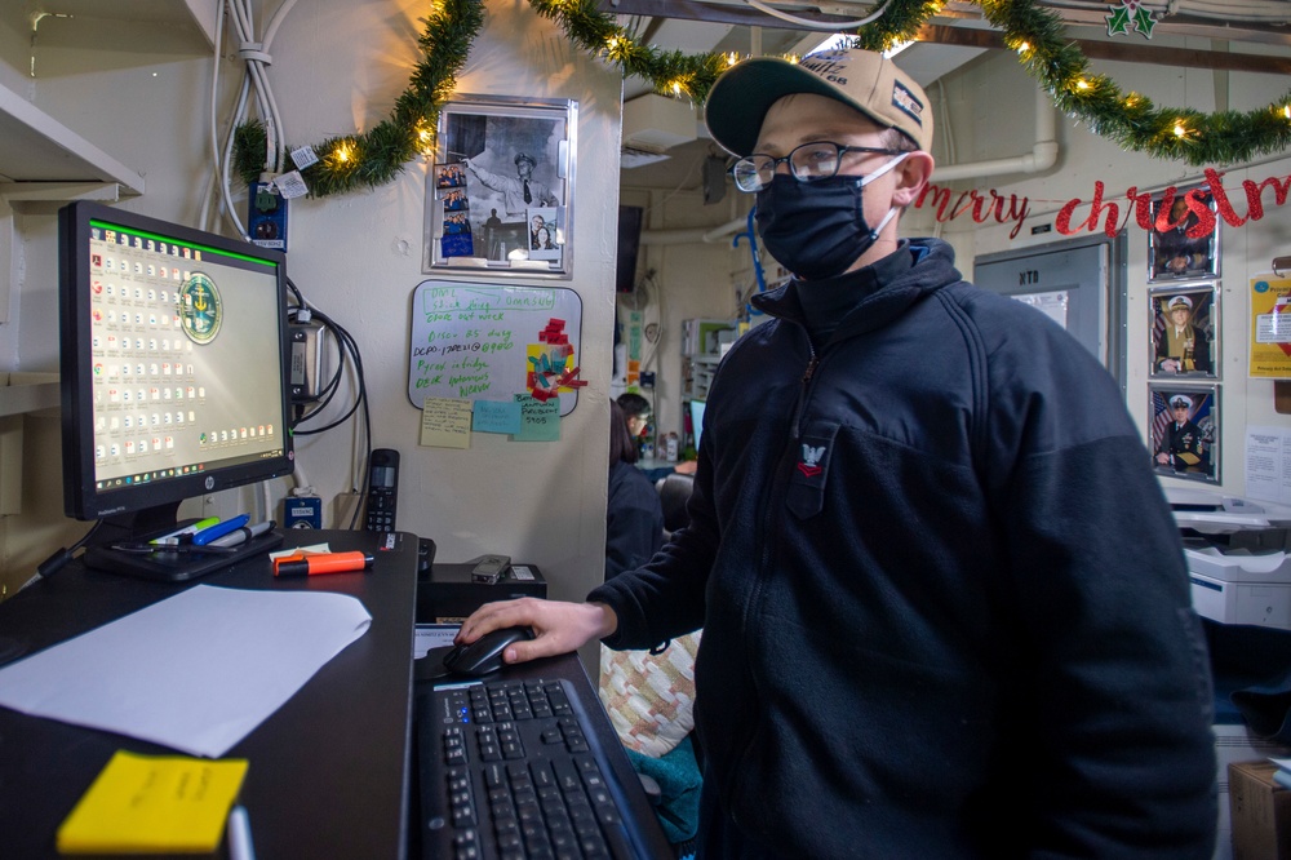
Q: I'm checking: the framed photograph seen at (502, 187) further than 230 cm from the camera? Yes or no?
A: No
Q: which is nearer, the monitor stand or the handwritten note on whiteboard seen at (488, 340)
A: The monitor stand
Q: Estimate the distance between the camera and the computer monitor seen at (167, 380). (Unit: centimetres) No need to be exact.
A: Around 93 cm
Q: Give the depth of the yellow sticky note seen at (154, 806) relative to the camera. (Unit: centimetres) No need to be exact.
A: Around 46 cm
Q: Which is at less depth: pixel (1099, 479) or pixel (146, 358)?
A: Pixel (1099, 479)
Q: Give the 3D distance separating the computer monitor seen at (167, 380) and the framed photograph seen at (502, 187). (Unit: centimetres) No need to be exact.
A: Around 63 cm
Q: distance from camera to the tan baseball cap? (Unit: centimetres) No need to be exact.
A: Around 82 cm
